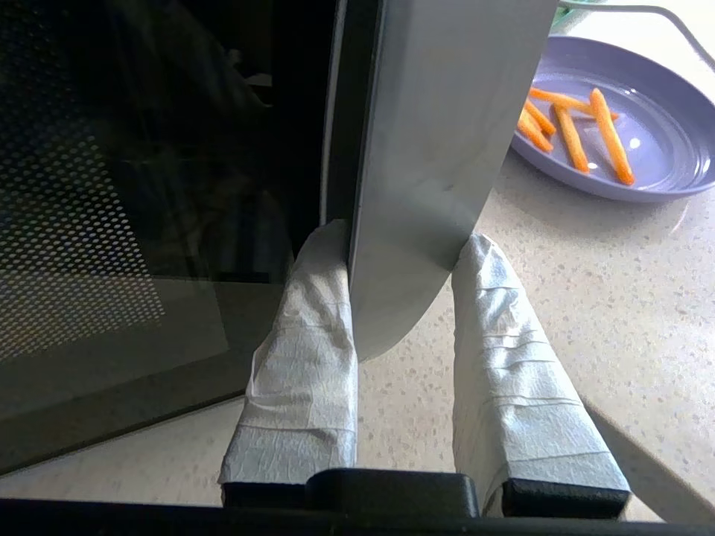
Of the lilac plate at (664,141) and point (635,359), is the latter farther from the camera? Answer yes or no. No.
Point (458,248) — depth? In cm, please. Roughly 12.9 centimetres.
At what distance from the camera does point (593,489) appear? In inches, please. Roughly 2.6 inches.
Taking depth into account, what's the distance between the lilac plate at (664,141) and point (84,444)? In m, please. Roughly 0.457 metres.
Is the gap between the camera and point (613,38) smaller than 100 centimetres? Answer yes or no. Yes.
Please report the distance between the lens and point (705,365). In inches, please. Roughly 11.0 inches.
